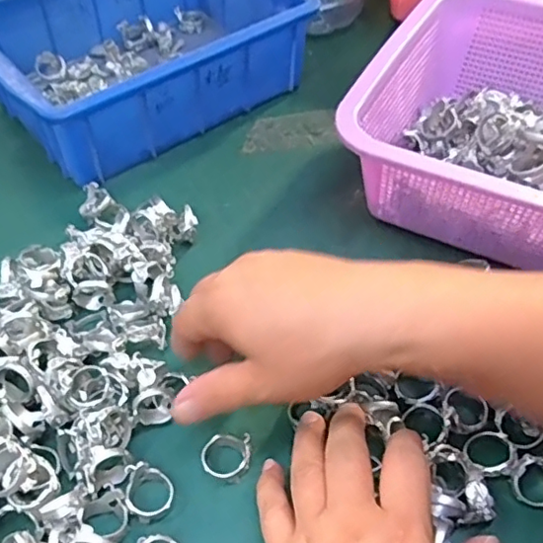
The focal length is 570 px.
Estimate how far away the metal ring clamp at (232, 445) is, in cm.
30.4
